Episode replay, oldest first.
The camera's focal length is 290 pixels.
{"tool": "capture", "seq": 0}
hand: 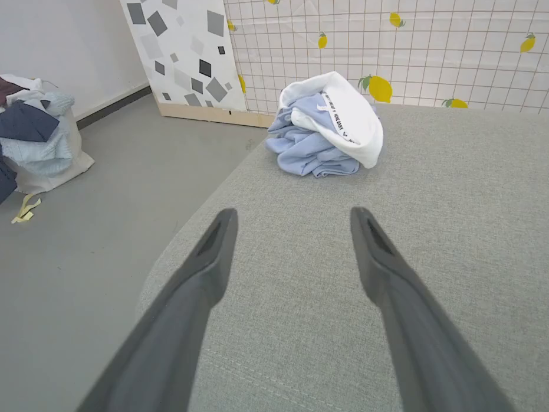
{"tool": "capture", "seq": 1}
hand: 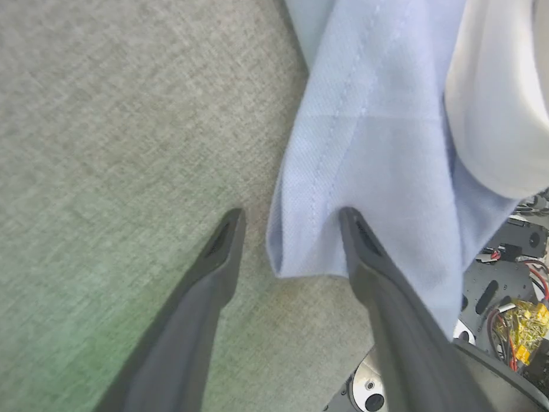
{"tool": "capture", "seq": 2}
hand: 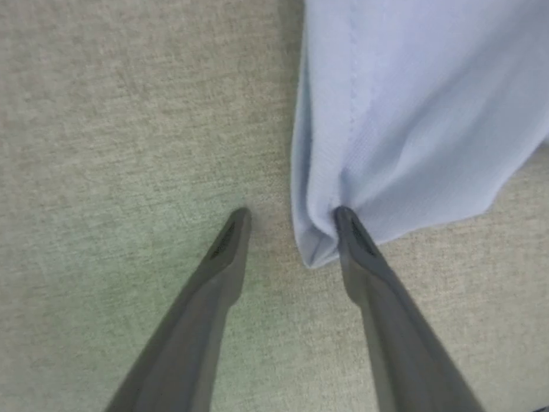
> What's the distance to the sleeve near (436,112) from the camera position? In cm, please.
Somewhere near 8.4 cm.
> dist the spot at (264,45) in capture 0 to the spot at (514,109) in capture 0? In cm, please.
approx 85.5 cm
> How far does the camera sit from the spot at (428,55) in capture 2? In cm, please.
It's roughly 7.8 cm from the lens.
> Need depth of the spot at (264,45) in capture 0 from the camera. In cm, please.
Maybe 104.6 cm.
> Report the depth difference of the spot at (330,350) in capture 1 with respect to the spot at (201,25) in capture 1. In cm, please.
Estimated 4.1 cm.
